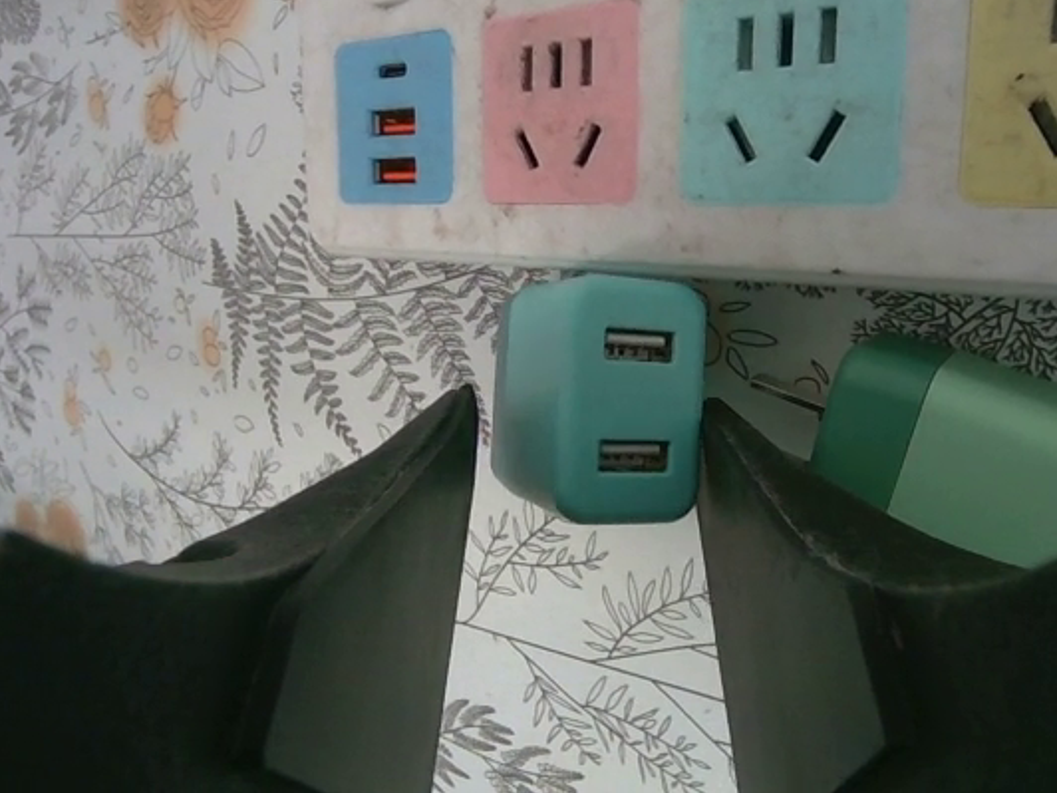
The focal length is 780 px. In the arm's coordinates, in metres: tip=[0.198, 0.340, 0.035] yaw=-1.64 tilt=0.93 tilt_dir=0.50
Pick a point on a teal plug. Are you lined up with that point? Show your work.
Teal plug: pixel (599, 368)
Going straight down, the gripper lands at: (582, 415)
Offset right in the picture ≈ 0.014 m
Offset up in the picture ≈ 0.013 m
Picture right, in the arm's axes = (cos(yaw), sin(yaw)) = (cos(-1.64), sin(-1.64)) = (-0.069, -0.998)
Picture up, in the arm's axes = (-sin(yaw), cos(yaw)) = (0.998, -0.069)
Move = offset right × picture right + offset up × picture up = 0.014 × (-0.069, -0.998) + 0.013 × (0.998, -0.069) = (0.012, -0.015) m
New position = tip + move = (0.198, 0.340) + (0.012, -0.015) = (0.210, 0.325) m
Length of the move = √(0.012² + (-0.015)²) = 0.019 m
Lined up (within 0.02 m)? 0.019 < 0.02, so yes
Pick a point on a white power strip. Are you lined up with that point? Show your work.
White power strip: pixel (642, 28)
Going straight down, the gripper lands at: (582, 415)
Offset right in the picture ≈ 0.015 m
Offset up in the picture ≈ 0.068 m
Picture right, in the arm's axes = (cos(yaw), sin(yaw)) = (cos(-1.64), sin(-1.64)) = (-0.069, -0.998)
Picture up, in the arm's axes = (-sin(yaw), cos(yaw)) = (0.998, -0.069)
Move = offset right × picture right + offset up × picture up = 0.015 × (-0.069, -0.998) + 0.068 × (0.998, -0.069) = (0.067, -0.020) m
New position = tip + move = (0.198, 0.340) + (0.067, -0.020) = (0.265, 0.320) m
Length of the move = √(0.067² + (-0.020)²) = 0.070 m
Lined up (within 0.02 m)? 0.070 ≥ 0.02, so no
